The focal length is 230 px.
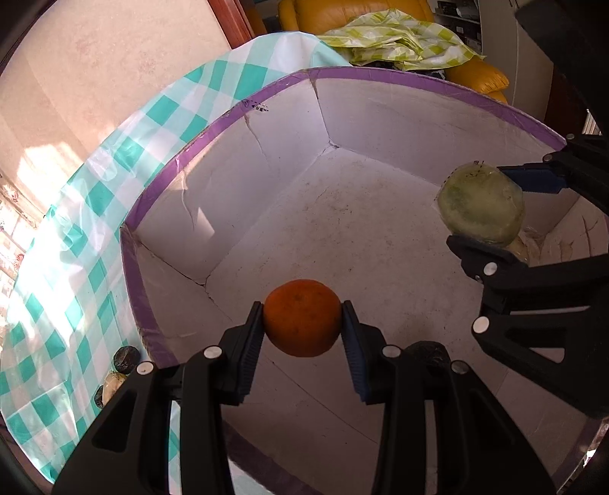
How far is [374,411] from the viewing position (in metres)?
0.140

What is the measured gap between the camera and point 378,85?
0.566ft

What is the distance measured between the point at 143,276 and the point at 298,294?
10.2 cm

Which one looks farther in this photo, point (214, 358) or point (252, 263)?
point (252, 263)

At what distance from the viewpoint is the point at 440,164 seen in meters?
0.197

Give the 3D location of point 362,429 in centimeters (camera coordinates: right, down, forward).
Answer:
(4.4, 13.4, 13.4)

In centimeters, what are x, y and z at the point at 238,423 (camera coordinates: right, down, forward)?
(-2.8, 7.5, 7.8)

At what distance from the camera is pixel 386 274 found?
0.627 ft

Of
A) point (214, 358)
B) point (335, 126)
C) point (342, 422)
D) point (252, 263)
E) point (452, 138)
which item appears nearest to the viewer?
point (214, 358)

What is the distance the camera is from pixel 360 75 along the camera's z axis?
17.4 centimetres

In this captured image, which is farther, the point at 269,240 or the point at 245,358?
the point at 269,240

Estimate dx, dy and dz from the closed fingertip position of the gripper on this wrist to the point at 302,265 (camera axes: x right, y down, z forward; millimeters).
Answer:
(-1, -21, 87)

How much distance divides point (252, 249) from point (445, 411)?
0.221 metres

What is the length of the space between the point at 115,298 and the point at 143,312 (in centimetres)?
28.5

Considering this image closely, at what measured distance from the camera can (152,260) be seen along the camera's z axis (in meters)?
0.161

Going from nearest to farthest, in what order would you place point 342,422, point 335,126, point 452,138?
point 342,422, point 452,138, point 335,126

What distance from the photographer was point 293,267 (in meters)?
0.218

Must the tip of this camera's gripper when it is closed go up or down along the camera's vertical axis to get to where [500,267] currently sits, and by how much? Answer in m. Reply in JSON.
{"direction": "up", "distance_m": 0.028}

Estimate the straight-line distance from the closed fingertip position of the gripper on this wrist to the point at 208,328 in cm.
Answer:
7.5

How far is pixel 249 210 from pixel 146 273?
0.455 feet

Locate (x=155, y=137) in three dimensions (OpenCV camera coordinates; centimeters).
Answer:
(-29.3, -22.3, 35.7)

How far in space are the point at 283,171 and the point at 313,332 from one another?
205 millimetres

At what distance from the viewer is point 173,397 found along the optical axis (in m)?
0.061

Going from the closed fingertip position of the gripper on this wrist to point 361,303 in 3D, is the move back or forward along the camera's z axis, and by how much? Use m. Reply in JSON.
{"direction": "forward", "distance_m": 0.055}

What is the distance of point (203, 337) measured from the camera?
133mm

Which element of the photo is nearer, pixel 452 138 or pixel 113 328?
pixel 452 138

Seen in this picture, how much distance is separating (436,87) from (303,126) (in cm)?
15.5
